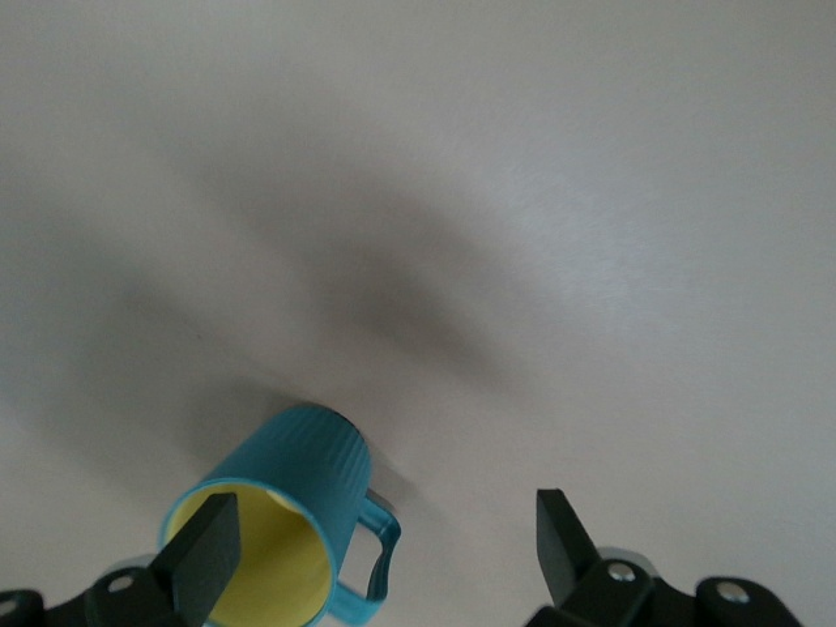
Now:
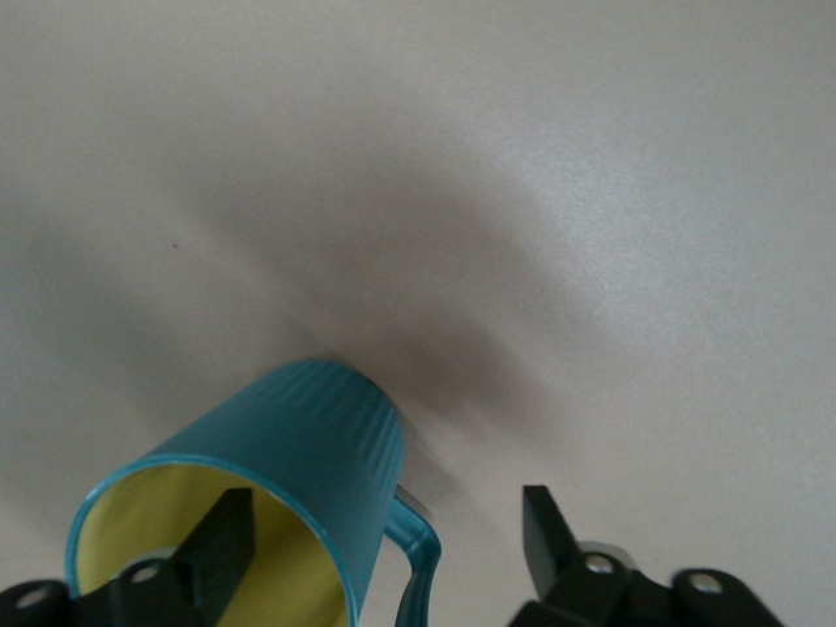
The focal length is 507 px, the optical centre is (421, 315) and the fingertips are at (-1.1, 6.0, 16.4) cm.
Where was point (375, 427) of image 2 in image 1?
[346, 450]
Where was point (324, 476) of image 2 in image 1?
[314, 485]
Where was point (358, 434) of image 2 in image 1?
[337, 457]
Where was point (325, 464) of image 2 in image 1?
[314, 478]
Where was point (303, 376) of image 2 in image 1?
[298, 420]
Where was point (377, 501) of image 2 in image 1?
[348, 500]
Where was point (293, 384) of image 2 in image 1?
[292, 427]
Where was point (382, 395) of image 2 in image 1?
[352, 427]
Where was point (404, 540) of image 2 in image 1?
[375, 526]
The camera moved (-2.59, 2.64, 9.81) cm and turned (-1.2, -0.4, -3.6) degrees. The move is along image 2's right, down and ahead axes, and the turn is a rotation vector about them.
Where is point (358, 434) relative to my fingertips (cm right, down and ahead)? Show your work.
Same point in image 1: (337, 457)
Lens distortion: small
With the camera's turn undone = (337, 457) rotated by (1.2, 0.4, 3.6) degrees = (333, 440)
Disparity in x = 333 - 358 = -25 px
Pixels from centre = 333 - 421 = -88 px
Depth = (focal length * move right - pixels from centre * move ahead) / disparity = (507 * (-2.59) - (-88) * 9.81) / (-25) = (-1313.13 - (-863.28)) / (-25) = -449.85 / (-25) = 18.0 cm
Right of the camera = (x - centre x) * depth / focal length = (358 - 421) * 18.0 / 507 = -2.2 cm
Down from the camera = (y - centre y) * depth / focal length = (434 - 315) * 18.0 / 507 = 4.2 cm
From the fingertips = (right, down, depth) - fingertips = (-2.2, 4.2, 18.0) - (-1.1, 6.0, 16.4) = (-1.1, -1.8, 1.6) cm
Would the fingertips close on that exact spot? no
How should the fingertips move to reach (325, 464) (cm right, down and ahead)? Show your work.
Same point in image 1: (314, 478)
Lens distortion: small, but there's too little parallax to triangulate reliably
Depth ~ 14.9 cm
Right of the camera = (x - centre x) * depth / focal length = (325 - 421) * 14.9 / 507 = -2.8 cm
Down from the camera = (y - centre y) * depth / focal length = (464 - 315) * 14.9 / 507 = 4.4 cm
From the fingertips = (right, down, depth) - fingertips = (-2.8, 4.4, 14.9) - (-1.1, 6.0, 16.4) = (-1.7, -1.6, -1.5) cm
Would the fingertips close on that exact spot? maybe
